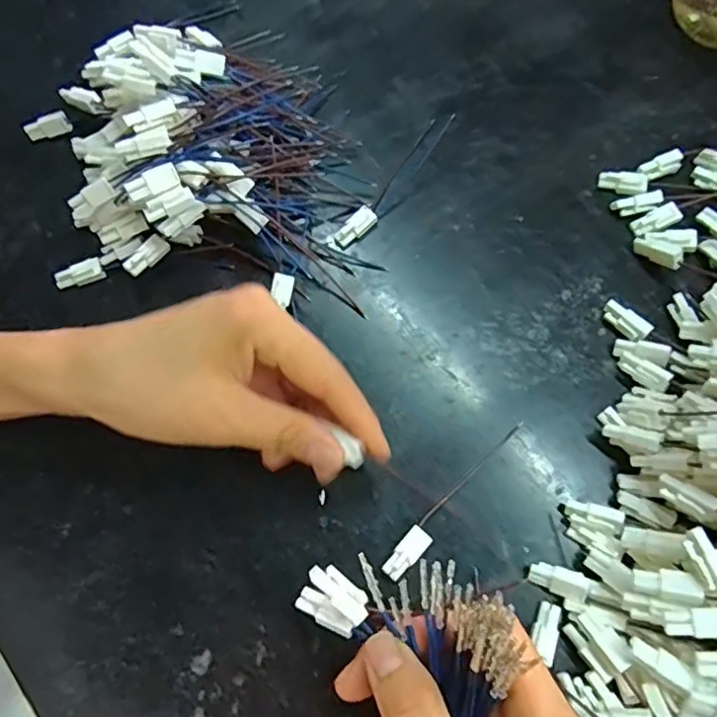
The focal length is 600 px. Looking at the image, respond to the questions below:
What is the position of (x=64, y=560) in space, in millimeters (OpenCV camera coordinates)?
(-138, 95, 283)

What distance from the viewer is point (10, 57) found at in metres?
0.387

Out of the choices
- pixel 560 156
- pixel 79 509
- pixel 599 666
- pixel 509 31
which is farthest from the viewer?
pixel 509 31

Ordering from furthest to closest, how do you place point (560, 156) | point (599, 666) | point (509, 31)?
point (509, 31)
point (560, 156)
point (599, 666)

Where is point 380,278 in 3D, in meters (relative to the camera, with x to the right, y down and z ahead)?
(0.012, -0.043, 0.325)

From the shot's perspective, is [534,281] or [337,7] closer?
[534,281]

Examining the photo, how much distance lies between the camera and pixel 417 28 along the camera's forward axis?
1.259ft

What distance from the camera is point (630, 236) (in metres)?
0.330

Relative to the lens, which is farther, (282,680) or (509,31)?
(509,31)

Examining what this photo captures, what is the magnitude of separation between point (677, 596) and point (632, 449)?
0.214ft

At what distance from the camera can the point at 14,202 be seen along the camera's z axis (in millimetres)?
349

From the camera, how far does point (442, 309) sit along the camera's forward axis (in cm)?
31.8

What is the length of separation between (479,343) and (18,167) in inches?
11.39

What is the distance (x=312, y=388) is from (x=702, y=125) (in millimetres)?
291

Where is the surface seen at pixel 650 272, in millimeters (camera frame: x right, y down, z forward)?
(157, -46, 323)

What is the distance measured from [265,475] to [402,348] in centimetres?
9.4

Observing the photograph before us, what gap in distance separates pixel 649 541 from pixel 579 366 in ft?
0.296

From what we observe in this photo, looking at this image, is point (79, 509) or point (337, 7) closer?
point (79, 509)

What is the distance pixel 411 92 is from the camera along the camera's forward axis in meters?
0.365

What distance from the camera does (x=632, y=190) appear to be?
33.3 cm

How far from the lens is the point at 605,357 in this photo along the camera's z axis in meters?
0.308

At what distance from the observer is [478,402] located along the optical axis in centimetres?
30.1

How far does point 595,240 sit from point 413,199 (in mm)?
103
